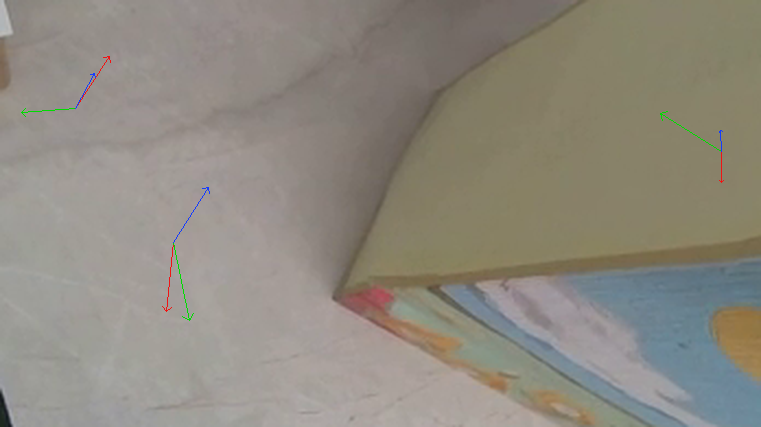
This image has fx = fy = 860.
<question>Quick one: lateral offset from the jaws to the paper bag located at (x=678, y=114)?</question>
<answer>0.056 m to the right.</answer>
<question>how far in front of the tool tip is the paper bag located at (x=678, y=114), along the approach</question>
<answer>0.101 m.</answer>
